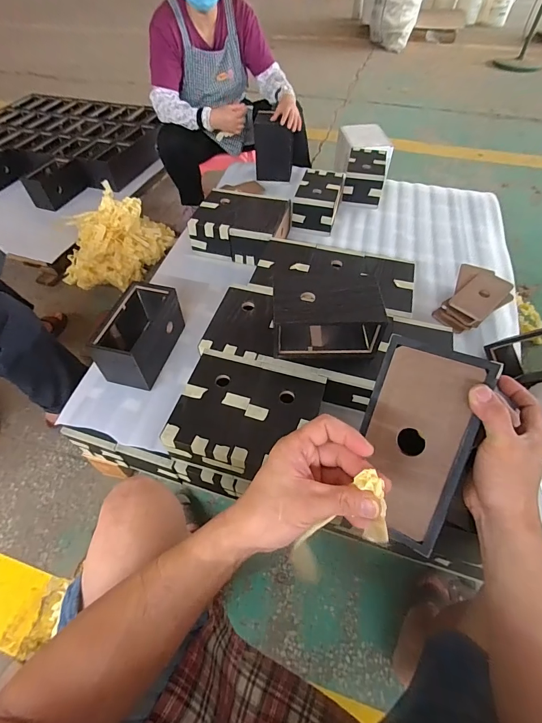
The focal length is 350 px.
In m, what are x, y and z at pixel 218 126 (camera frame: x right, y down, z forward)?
(-0.207, -0.921, 1.380)

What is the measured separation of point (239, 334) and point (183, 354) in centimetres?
19.7

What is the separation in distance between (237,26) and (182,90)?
32.5 centimetres

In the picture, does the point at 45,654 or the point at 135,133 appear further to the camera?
the point at 135,133

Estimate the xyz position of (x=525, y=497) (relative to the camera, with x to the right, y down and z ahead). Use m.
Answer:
(0.240, 0.128, 0.332)

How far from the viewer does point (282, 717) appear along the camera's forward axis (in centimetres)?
43.1

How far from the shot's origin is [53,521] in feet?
3.036

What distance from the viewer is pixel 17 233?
5.384 ft

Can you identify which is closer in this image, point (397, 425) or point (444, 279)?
point (397, 425)

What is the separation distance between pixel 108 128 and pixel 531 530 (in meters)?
2.485

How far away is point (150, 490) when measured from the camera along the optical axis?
0.432 meters

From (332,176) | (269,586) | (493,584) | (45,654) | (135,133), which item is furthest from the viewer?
(135,133)

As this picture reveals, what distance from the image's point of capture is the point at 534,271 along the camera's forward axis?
5.335 ft

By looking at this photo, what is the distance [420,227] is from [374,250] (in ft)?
0.793

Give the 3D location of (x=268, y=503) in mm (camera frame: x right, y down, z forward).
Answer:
(-2, 123, 304)

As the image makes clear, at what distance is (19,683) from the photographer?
28.3 centimetres

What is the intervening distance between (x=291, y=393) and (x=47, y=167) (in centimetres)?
170.0

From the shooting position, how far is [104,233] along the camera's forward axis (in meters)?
1.305

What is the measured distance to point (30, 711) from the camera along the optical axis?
26.7cm

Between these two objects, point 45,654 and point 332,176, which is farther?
point 332,176

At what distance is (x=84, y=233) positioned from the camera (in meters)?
1.303

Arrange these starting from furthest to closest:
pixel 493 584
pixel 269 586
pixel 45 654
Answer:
1. pixel 269 586
2. pixel 493 584
3. pixel 45 654

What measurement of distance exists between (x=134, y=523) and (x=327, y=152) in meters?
2.539
